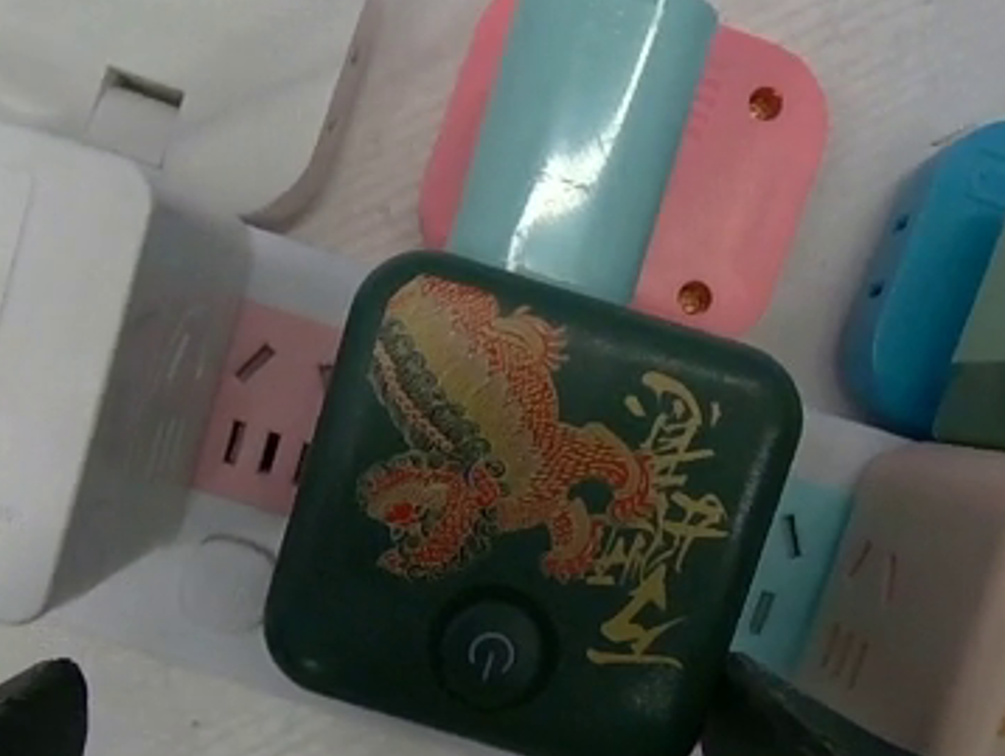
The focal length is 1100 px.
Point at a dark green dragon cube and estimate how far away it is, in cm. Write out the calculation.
Pixel: (534, 510)
Endpoints: (310, 451), (747, 585)
Size in the image = √((747 − 310)² + (585 − 451)²) = 457 px
Actual size ≈ 5.5 cm
Depth = focal length × actual size ÷ size in the image = 1100 × 5.5 ÷ 457 = 13.2 cm
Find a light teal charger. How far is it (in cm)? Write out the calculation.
Pixel: (585, 105)
Endpoints: (514, 16), (702, 72)
Size in the image = √((702 − 514)² + (72 − 16)²) = 196 px
Actual size ≈ 2.7 cm
Depth = focal length × actual size ÷ size in the image = 1100 × 2.7 ÷ 196 = 15.2 cm
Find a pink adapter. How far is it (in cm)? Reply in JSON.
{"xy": [750, 116], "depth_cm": 19.1}
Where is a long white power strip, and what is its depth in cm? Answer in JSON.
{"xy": [214, 571], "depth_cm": 22.3}
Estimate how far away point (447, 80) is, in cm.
21.1
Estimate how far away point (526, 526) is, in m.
0.131
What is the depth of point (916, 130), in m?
0.209
